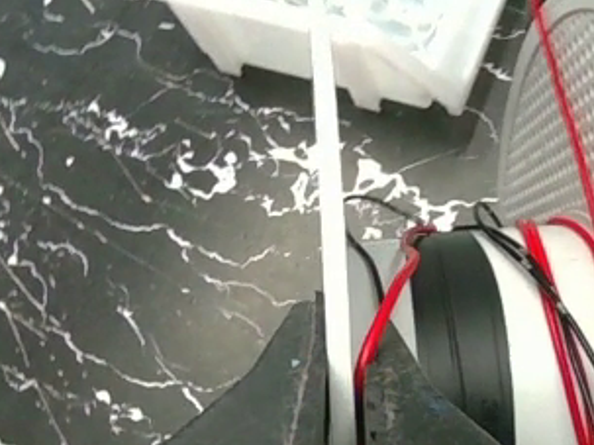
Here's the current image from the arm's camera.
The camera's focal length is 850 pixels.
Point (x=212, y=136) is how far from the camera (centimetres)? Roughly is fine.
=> 49 cm
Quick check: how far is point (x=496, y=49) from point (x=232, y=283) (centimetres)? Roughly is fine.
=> 19 cm
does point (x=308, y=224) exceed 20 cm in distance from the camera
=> yes
